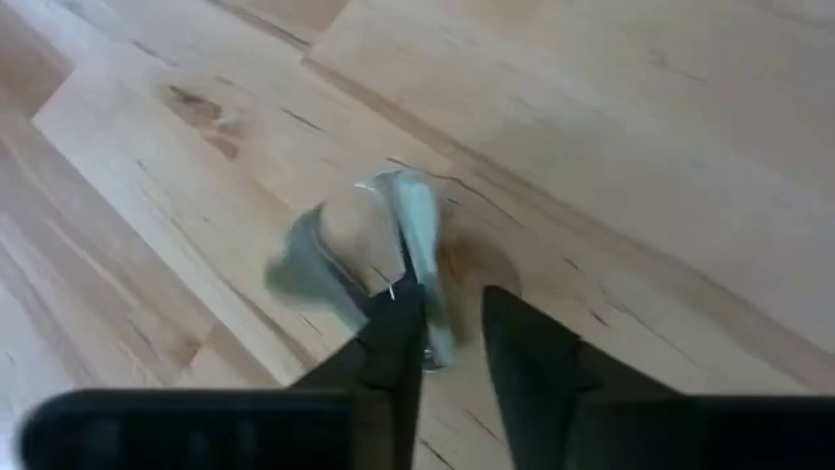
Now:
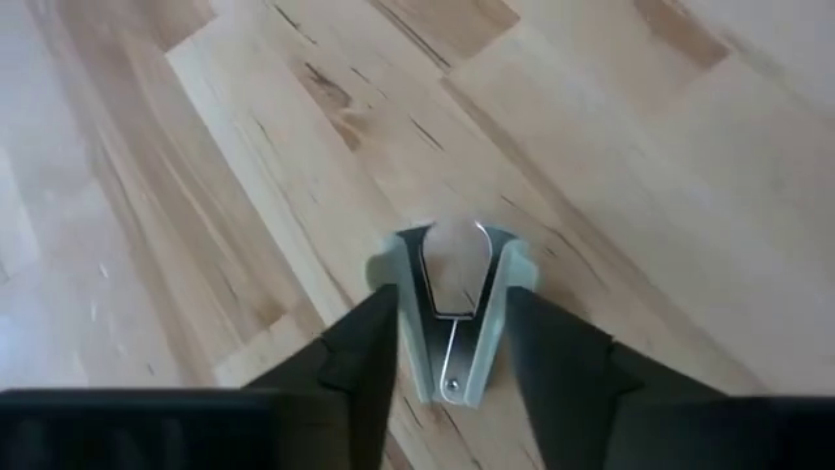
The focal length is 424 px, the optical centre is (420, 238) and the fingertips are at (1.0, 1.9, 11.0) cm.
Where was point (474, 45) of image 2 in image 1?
[327, 16]
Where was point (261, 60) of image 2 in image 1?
[126, 97]
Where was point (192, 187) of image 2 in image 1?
[85, 245]
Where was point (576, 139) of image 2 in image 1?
[447, 77]
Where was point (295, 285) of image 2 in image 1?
[205, 313]
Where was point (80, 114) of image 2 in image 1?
out of view
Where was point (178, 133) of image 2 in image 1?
[60, 194]
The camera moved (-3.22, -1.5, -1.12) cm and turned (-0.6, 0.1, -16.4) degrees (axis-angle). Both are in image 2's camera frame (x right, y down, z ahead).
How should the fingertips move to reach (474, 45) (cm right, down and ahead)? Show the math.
Match in image 1: (327, 16)
Lens distortion: small
Without the rotation = (327, 16) rotated by (0.6, -0.1, 16.4) degrees = (393, -7)
Disparity in x = 393 − 474 = -81 px
Pixels from centre = 393 − 420 = -27 px
Depth = (focal length × move right − pixels from centre × move ahead) / disparity = (424 × (-3.22) − (-27) × (-1.12)) / (-81) = (-1365.28 − 30.24) / (-81) = -1395.52 / (-81) = 17.2 cm
Right of the camera = (x − centre x) × depth / focal length = (474 − 420) × 17.2 / 424 = 2.2 cm
Down from the camera = (y − centre y) × depth / focal length = (45 − 238) × 17.2 / 424 = -7.8 cm
From the fingertips = (right, down, depth) − fingertips = (2.2, -7.8, 17.2) − (1.0, 1.9, 11.0) = (1.2, -9.7, 6.2) cm
Between the fingers? no
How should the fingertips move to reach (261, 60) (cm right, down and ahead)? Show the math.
Match in image 1: (126, 97)
Lens distortion: small
Without the rotation = (126, 97) rotated by (0.6, -0.1, 16.4) degrees = (176, 14)
Disparity in x = 176 − 261 = -85 px
Pixels from centre = 176 − 420 = -244 px
Depth = (focal length × move right − pixels from centre × move ahead) / disparity = (424 × (-3.22) − (-244) × (-1.12)) / (-85) = (-1365.28 − 273.28) / (-85) = -1638.56 / (-85) = 19.3 cm
Right of the camera = (x − centre x) × depth / focal length = (261 − 420) × 19.3 / 424 = -7.2 cm
Down from the camera = (y − centre y) × depth / focal length = (60 − 238) × 19.3 / 424 = -8.1 cm
From the fingertips = (right, down, depth) − fingertips = (-7.2, -8.1, 19.3) − (1.0, 1.9, 11.0) = (-8.2, -10.0, 8.3) cm
Between the fingers? no
